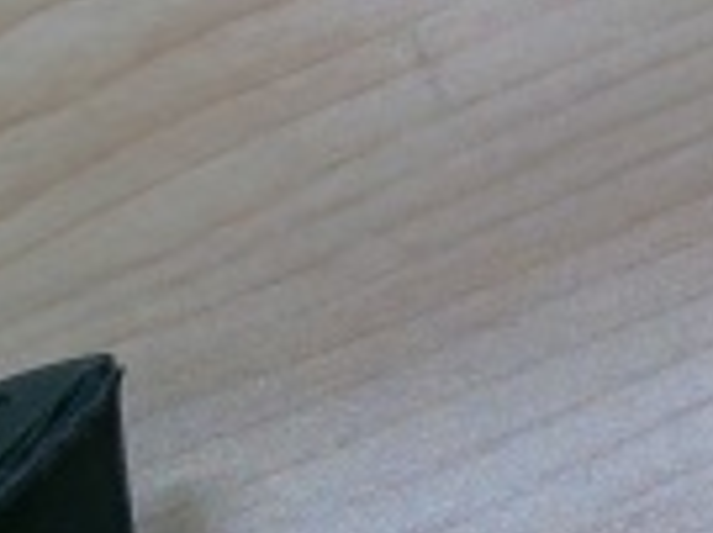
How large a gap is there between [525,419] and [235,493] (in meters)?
0.028

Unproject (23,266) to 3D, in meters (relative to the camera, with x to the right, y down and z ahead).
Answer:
(-0.033, 0.000, 0.123)

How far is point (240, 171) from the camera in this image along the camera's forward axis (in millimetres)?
126

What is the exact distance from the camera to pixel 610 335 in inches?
4.36

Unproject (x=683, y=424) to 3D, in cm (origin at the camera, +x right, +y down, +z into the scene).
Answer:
(3.1, 1.5, 10.5)

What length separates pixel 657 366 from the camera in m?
0.108

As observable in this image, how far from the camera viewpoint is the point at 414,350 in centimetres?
11.2

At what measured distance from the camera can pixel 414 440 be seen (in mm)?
107

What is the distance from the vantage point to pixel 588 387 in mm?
108

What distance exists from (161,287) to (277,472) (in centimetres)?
2.4

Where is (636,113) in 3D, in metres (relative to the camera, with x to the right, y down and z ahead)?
(0.031, -0.017, 0.124)

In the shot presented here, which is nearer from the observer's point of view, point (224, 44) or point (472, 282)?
point (472, 282)

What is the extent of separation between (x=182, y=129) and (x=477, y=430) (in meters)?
0.048

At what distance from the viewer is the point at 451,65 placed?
0.131 meters

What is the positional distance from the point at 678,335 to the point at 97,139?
0.216ft

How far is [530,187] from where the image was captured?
0.121 metres

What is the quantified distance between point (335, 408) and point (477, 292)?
0.061 ft

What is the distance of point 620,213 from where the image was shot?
0.118m
